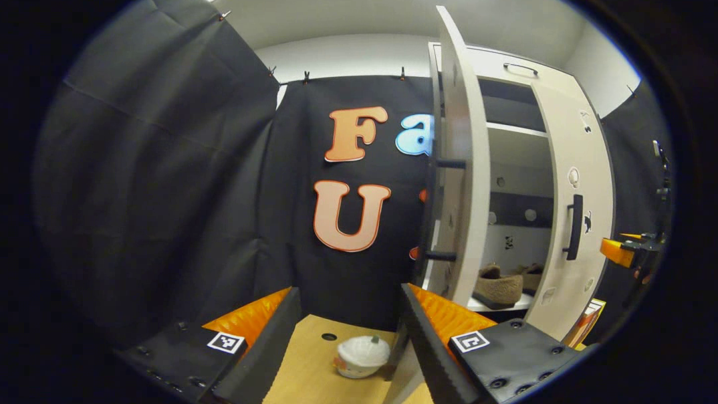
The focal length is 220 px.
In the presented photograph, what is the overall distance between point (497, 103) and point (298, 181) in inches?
33.95

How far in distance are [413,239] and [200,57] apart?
1.10 meters

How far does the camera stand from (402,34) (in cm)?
106.6

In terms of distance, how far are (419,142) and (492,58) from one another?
509 mm

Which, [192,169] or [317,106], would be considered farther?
[317,106]

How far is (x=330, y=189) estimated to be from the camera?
89.7 cm

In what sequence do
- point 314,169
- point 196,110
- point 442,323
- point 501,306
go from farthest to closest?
point 314,169 > point 196,110 > point 501,306 > point 442,323

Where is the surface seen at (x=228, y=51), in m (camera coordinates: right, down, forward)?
(-0.482, -0.638, 0.492)

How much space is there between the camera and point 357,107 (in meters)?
0.92

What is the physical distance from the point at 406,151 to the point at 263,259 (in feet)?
2.67

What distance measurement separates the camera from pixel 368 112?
35.61 inches

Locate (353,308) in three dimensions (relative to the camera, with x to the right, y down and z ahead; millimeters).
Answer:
(-17, 551, 870)

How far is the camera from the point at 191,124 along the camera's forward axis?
0.47m

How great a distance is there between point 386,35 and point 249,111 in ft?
3.89

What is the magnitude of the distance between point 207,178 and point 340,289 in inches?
29.29

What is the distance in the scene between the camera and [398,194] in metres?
0.85

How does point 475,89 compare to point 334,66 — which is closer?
point 475,89

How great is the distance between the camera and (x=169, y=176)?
0.43 m

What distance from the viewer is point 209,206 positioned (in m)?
0.61

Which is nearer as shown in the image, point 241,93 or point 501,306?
point 501,306

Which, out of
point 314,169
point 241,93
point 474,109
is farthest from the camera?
point 314,169

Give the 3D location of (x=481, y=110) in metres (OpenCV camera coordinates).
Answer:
(0.115, -0.095, 0.158)

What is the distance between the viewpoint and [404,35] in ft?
3.46
